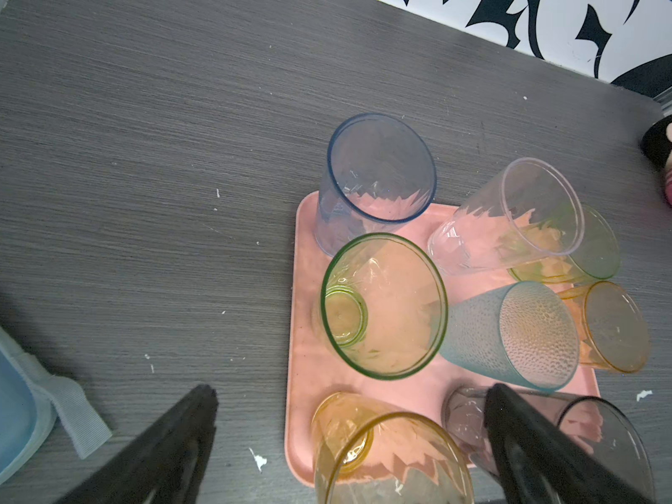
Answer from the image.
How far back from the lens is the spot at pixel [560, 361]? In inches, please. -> 8.6
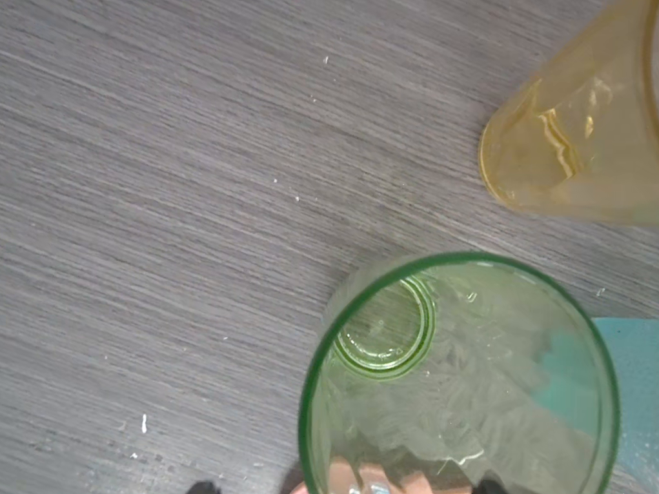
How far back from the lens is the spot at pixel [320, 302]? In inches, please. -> 9.7
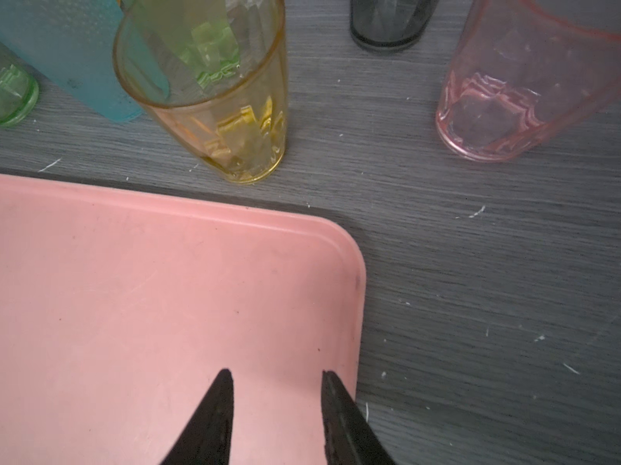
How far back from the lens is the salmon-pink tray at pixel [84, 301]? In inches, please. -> 6.8
